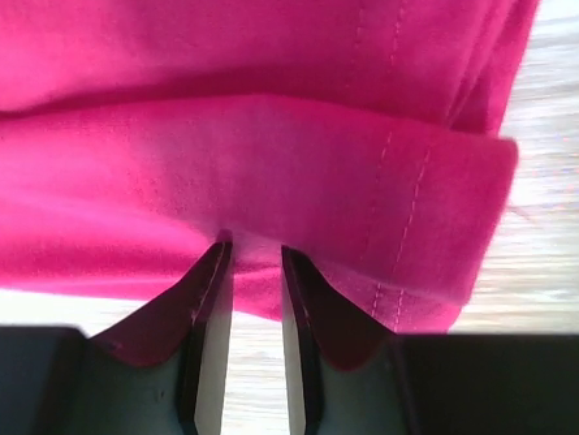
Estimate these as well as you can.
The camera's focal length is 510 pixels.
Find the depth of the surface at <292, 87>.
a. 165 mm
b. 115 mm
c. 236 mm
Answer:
b
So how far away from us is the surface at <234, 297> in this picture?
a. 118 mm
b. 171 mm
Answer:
b
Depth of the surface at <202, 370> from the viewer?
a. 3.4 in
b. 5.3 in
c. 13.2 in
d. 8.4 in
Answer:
a
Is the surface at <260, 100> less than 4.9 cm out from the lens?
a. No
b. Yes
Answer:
a
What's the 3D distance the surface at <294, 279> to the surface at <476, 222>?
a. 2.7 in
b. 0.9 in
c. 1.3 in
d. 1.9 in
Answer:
d
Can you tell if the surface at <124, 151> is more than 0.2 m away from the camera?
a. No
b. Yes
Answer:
a
